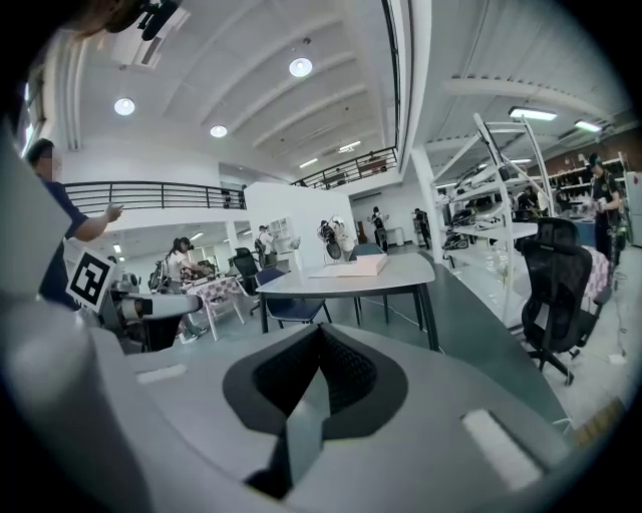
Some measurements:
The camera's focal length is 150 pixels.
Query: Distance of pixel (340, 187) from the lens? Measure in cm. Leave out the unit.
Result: 537.6
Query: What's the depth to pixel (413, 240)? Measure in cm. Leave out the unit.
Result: 529.5
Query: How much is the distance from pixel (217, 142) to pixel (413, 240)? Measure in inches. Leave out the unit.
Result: 350.0
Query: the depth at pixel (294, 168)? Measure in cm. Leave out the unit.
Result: 876.2
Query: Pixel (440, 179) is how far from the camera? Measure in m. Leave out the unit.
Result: 2.018
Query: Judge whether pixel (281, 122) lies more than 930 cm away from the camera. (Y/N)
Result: N
